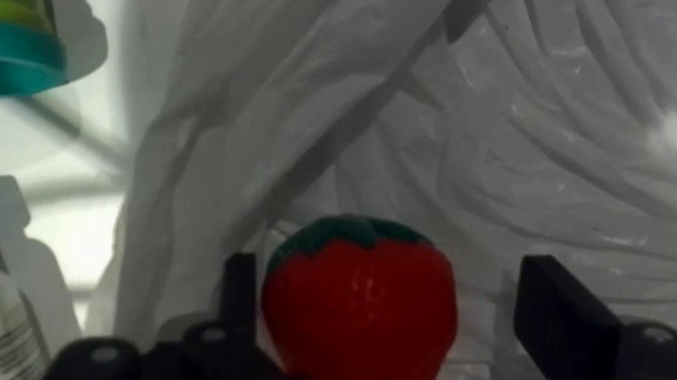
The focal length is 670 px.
Q: Camera distance of the spot at (48, 143) (inches)? Round it. Leave out the unit.
A: 7
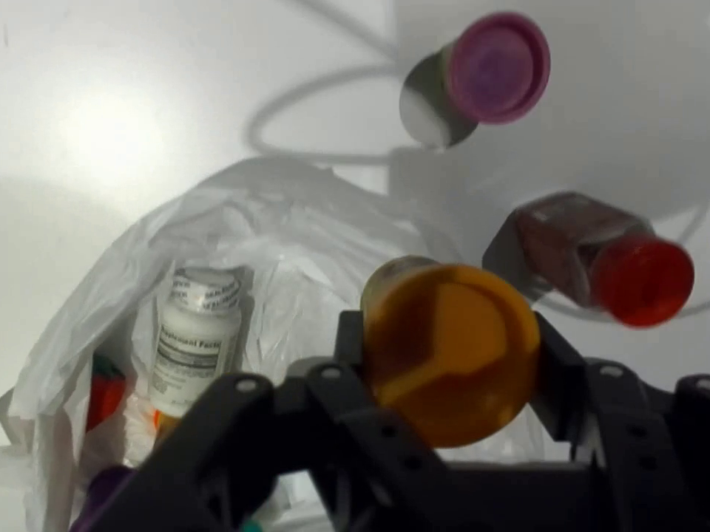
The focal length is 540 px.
Q: Camera distance of the orange-lidded tub at (458, 355) (inches)? Round it. Leave out the unit.
A: 6
